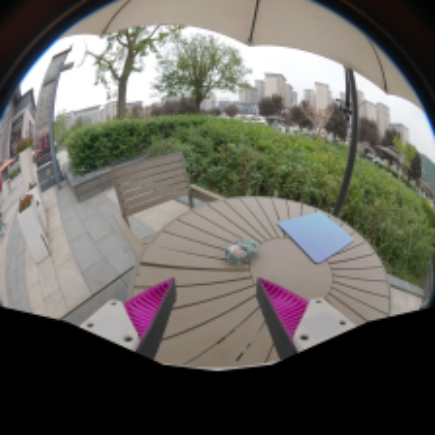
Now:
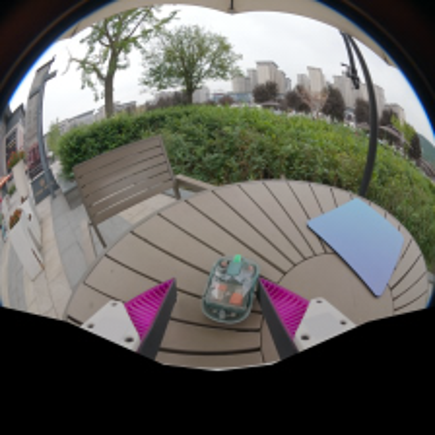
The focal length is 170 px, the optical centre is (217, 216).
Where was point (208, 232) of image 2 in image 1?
[223, 223]
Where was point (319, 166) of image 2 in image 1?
[307, 185]
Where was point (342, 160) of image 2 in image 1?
[329, 181]
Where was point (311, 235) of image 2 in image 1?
[279, 230]
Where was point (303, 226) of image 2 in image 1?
[275, 224]
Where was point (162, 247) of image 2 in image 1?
[198, 229]
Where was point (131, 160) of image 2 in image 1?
[158, 169]
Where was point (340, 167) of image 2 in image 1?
[326, 187]
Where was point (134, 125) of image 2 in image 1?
[145, 129]
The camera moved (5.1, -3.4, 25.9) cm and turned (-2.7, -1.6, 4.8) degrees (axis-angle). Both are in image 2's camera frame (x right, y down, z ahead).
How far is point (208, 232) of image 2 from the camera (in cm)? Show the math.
In image 1: (223, 223)
Lens distortion: small
Without the rotation = (223, 223) rotated by (2.7, 1.6, -4.8) degrees = (228, 214)
Shift in x = 228 - 208 = 20 px
Pixels from centre = 228 - 217 = 11 px
Depth = (focal length * move right - pixels from centre * move ahead) / shift = (170 * 5.1 - 11 * 25.9) / 20 = (867 - 284.9) / 20 = 582.1 / 20 = 29.1 cm
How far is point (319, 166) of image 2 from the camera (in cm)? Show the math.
In image 1: (307, 185)
Lens distortion: too large to triangulate
Depth by eye ≈ 122.4 cm
